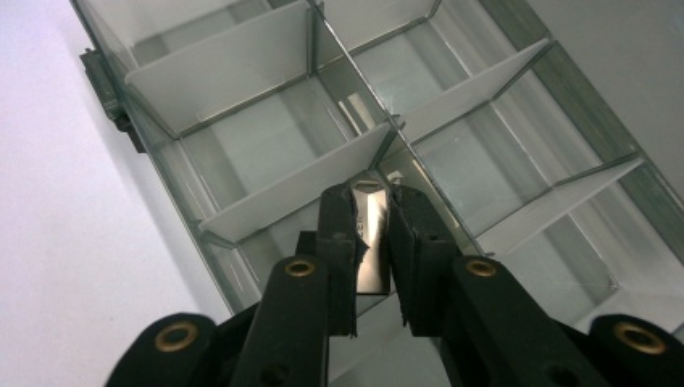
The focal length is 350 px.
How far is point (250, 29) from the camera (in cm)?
10.7
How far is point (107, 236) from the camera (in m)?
0.13
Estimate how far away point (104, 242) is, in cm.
12.7
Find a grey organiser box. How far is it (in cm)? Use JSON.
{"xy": [283, 97], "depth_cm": 14.6}
